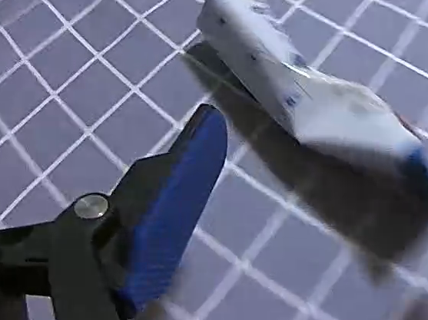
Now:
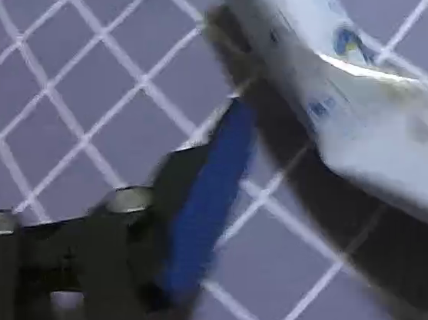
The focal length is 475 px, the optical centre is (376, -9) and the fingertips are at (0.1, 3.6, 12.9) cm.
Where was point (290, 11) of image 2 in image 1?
[264, 40]
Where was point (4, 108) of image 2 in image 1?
[12, 111]
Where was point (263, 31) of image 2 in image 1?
[242, 53]
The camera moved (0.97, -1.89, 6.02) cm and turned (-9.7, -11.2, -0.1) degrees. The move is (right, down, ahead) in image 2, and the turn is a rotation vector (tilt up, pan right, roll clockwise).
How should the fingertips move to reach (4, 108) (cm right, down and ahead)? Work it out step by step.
In image 1: (12, 111)
Lens distortion: large, but it has little effect on this depth
Corrected for the turn = (12, 111) rotated by (9.7, 11.2, 0.1) degrees = (148, 19)
Shift in x = 148 - 4 = 144 px
Pixels from centre = 148 - 376 = -228 px
Depth = (focal length * move right - pixels from centre * move ahead) / shift = (475 * 0.97 - (-228) * 6.02) / 144 = (460.75 - (-1372.56)) / 144 = 1833.31 / 144 = 12.7 cm
Right of the camera: about -13.4 cm
Down from the camera: about 4.2 cm
Offset = (right, down, depth) - fingertips = (-13.4, 4.2, 12.7) - (0.1, 3.6, 12.9) = (-13.5, 0.6, -0.2) cm
Between the fingers? no
